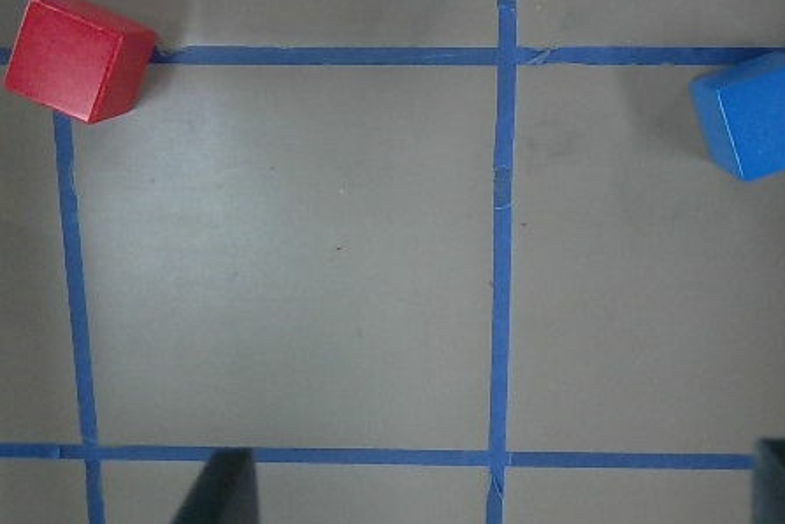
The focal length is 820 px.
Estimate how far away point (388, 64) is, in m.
0.45
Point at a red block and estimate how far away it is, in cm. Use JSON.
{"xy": [78, 60], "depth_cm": 40.0}
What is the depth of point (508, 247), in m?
0.46
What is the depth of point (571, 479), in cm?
48.9
